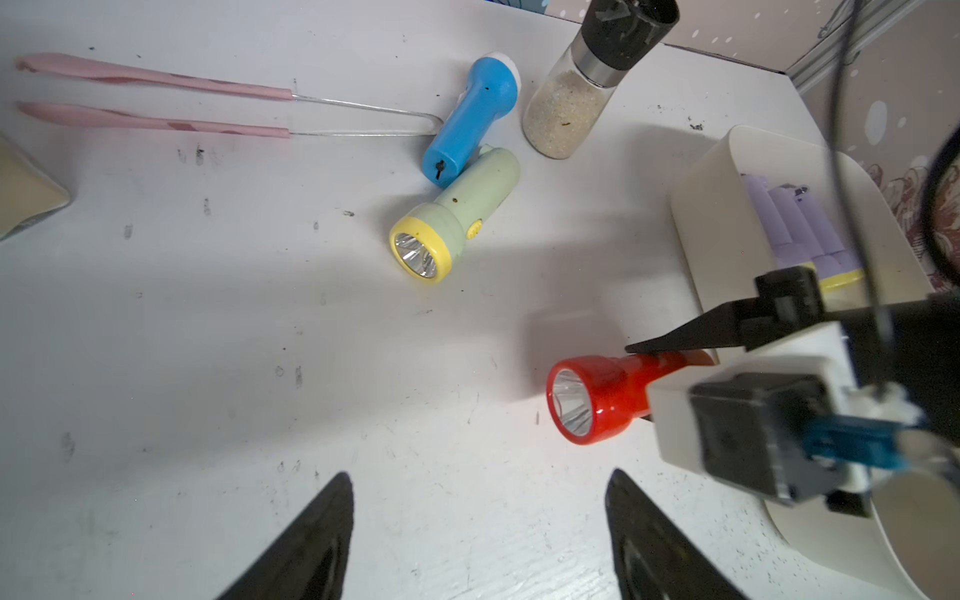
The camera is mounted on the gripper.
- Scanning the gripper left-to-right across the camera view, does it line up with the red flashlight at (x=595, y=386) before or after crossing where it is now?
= after
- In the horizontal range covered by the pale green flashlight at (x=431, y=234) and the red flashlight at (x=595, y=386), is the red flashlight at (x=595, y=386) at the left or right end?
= right
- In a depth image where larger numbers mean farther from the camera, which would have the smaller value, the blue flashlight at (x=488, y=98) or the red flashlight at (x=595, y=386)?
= the red flashlight
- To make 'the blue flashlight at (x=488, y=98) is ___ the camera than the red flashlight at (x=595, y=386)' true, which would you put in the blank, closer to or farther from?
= farther from
